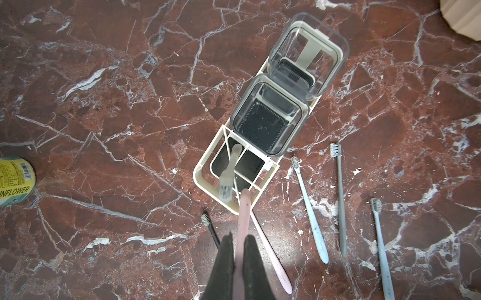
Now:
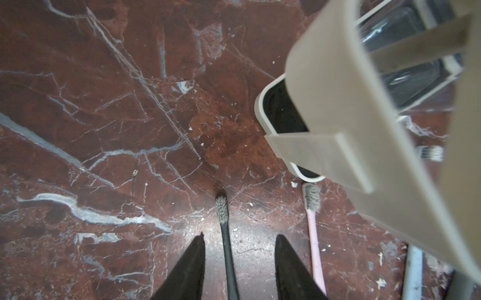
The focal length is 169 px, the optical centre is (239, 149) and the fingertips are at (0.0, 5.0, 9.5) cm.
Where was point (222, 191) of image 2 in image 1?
[204, 211]
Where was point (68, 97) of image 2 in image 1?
[129, 193]
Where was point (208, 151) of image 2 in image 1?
[193, 195]
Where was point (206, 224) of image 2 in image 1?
[202, 229]
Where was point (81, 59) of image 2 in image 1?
[130, 175]
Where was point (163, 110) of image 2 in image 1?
[169, 184]
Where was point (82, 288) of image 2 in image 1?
[155, 277]
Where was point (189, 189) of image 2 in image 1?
[189, 215]
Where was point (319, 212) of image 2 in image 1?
[254, 205]
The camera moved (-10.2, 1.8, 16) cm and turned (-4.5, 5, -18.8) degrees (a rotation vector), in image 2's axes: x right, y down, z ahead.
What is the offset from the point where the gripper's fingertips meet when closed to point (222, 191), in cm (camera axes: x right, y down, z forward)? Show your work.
Same point in image 1: (204, 211)
Lens distortion: small, but non-square pixels can throw off triangulation
Depth ≈ 14.8 cm
Right of the camera ≈ -1.5 cm
Down from the camera ≈ 3.5 cm
From the fingertips = (right, down, depth) - fingertips = (-1.5, 3.5, 14.8) - (0.0, 5.0, 9.5) = (-1.5, -1.5, 5.3) cm
Between the fingers? no
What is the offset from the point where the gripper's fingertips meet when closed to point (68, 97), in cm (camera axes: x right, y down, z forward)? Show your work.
Same point in image 1: (129, 193)
Lens distortion: small, but non-square pixels can throw off triangulation
Depth ≈ 13.6 cm
Right of the camera ≈ -13.9 cm
Down from the camera ≈ -3.9 cm
From the fingertips = (right, down, depth) - fingertips = (-13.9, -3.9, 13.6) - (0.0, 5.0, 9.5) = (-13.9, -8.9, 4.1) cm
Between the fingers? no
